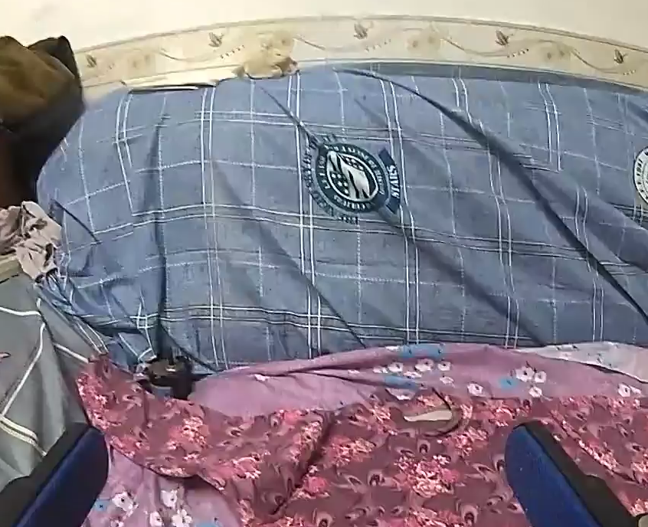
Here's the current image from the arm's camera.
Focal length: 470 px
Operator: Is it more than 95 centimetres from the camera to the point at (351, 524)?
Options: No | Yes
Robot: No
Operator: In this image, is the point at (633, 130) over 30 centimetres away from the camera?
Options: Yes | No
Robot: Yes
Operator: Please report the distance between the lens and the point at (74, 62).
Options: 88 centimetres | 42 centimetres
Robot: 88 centimetres
